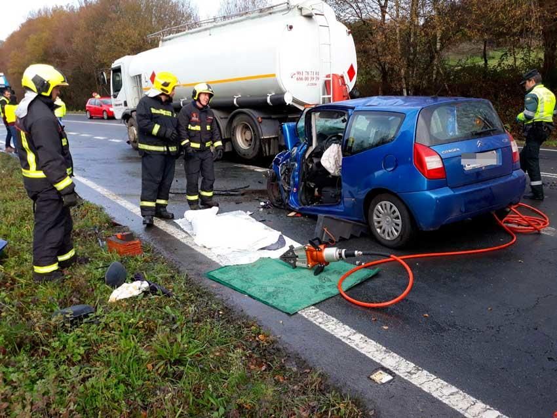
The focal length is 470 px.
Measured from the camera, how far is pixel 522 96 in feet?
48.5

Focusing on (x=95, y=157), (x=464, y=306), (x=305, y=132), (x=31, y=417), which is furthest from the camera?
(x=95, y=157)

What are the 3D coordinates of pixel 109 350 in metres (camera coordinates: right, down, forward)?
(-1.08, 0.90, 3.02)

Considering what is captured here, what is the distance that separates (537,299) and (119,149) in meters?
13.0

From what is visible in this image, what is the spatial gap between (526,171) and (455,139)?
2832 millimetres

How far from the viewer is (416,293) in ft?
13.0

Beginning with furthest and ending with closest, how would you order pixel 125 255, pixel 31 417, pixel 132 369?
1. pixel 125 255
2. pixel 132 369
3. pixel 31 417

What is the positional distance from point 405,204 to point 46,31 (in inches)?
2263

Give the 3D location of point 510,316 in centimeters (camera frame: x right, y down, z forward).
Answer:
(172, 80, 352)

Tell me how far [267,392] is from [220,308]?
123 cm

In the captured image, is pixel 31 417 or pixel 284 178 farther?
pixel 284 178

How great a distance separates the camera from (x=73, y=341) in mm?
3117

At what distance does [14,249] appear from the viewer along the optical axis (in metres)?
5.02

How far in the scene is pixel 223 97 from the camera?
1127 centimetres

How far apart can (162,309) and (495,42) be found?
14493mm

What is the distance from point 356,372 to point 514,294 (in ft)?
5.73

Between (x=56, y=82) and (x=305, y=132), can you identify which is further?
(x=305, y=132)

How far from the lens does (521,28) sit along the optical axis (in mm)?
13273

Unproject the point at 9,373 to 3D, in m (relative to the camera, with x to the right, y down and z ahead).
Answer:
(-1.58, 0.96, 2.78)

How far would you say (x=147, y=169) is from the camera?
20.6 feet

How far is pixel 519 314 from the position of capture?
139 inches

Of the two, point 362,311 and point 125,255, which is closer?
point 362,311

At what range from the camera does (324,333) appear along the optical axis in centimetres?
341
